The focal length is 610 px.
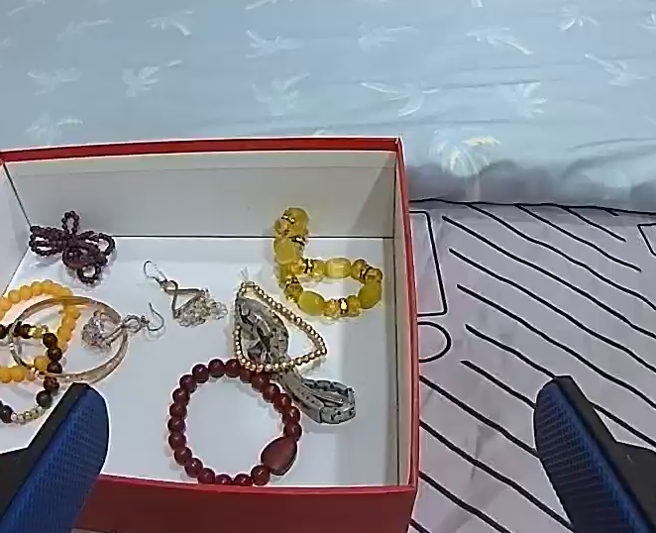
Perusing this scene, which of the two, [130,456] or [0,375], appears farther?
[0,375]

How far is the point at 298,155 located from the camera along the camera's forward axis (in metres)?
0.304

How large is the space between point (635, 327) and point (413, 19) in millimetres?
304

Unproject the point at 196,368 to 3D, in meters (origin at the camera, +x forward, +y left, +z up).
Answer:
(0.276, 0.060, -0.047)

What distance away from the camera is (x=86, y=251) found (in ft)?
1.085

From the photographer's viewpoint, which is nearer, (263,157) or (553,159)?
(263,157)

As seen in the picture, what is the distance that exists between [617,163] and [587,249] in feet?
0.183

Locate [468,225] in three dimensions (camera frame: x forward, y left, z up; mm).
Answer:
(339, -79, 23)

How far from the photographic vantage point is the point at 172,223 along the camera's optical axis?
0.338 m

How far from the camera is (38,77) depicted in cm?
42.5

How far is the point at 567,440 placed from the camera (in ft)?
0.330

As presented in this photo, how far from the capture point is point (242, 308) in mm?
289

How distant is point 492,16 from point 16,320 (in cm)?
41.8

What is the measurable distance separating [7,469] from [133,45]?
1.426ft

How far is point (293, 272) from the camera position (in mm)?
315

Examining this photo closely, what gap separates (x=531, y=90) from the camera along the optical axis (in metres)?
0.381
